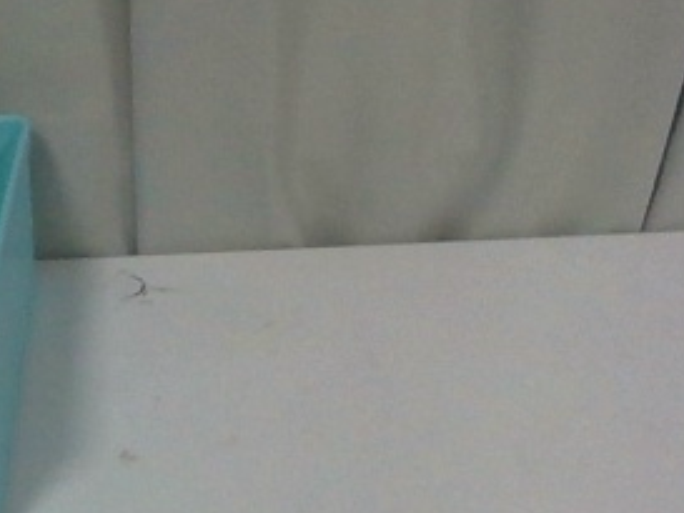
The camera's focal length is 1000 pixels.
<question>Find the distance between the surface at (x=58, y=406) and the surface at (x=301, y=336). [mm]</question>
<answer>138 mm</answer>
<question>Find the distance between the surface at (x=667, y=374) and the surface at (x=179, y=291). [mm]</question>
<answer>266 mm</answer>
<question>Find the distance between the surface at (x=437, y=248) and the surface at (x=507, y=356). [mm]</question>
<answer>110 mm</answer>
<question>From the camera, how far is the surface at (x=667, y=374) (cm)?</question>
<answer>54.4 cm</answer>
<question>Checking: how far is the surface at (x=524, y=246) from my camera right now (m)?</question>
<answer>0.644 m</answer>
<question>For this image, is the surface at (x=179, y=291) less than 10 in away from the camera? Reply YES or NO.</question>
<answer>NO</answer>
